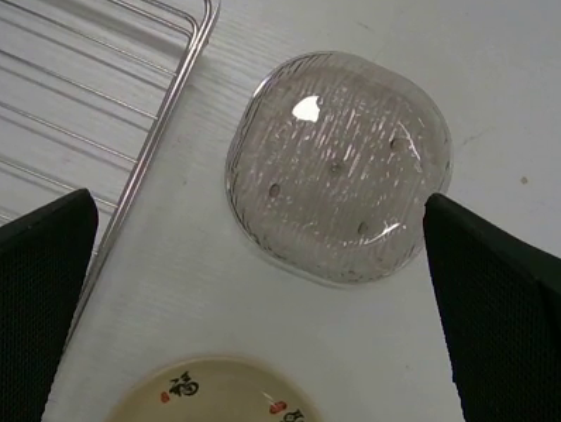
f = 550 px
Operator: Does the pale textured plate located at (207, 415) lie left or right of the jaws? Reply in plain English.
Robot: The pale textured plate located at (207, 415) is positioned to the gripper's left.
